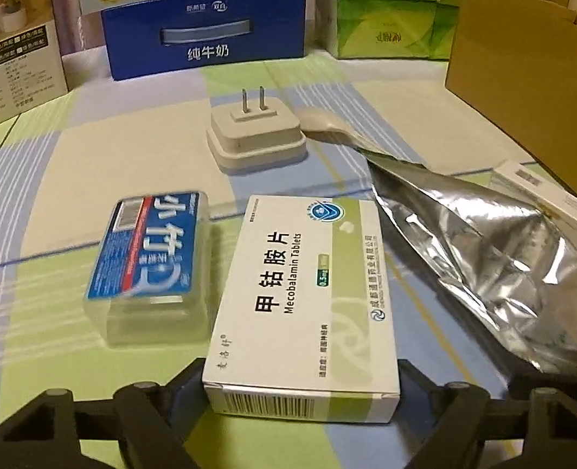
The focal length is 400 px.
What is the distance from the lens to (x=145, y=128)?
323 millimetres

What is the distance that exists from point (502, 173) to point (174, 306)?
0.201 m

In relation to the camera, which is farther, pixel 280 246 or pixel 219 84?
pixel 219 84

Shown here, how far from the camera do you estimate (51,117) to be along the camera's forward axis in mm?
351

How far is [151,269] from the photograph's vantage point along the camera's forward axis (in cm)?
17.1

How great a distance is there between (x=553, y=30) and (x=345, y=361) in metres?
0.305

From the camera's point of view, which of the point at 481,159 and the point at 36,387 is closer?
the point at 36,387

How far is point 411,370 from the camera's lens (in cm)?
12.9

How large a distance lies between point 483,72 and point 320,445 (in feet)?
1.188

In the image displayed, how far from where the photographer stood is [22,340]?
6.75 inches

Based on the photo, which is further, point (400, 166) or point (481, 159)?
point (481, 159)

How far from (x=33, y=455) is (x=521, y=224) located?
19.3 cm

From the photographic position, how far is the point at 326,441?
0.142 meters

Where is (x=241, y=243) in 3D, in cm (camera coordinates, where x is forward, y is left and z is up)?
(17.9, 2.1, -0.4)

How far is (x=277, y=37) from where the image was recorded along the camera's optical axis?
42.7 cm

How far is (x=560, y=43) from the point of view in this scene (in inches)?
9.48

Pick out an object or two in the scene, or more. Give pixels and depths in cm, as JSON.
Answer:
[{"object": "table cloth", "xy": [36, 193], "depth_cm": 26.1}]

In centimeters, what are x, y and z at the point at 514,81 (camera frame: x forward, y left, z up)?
(30.5, -20.0, 14.2)
